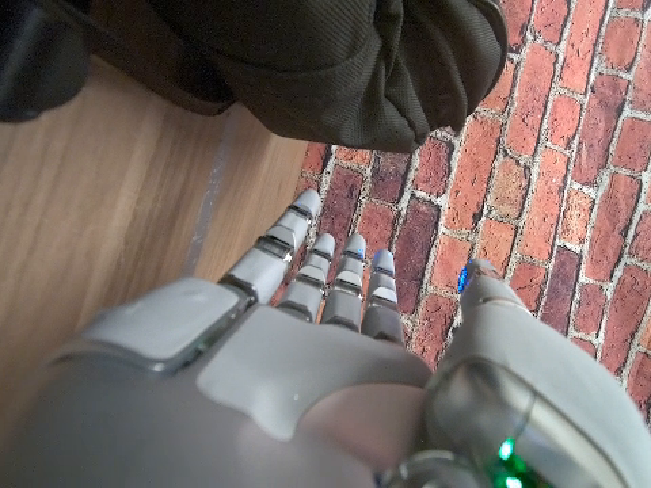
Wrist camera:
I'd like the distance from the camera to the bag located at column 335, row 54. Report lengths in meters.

0.116 m.

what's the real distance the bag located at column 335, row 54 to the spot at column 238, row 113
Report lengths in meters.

0.168 m.

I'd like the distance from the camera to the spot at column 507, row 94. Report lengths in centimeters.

48.7 cm.

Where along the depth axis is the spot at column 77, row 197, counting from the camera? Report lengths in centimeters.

14.9 cm.

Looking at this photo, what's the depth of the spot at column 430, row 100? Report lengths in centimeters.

18.7 cm.

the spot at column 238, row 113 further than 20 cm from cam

Yes.

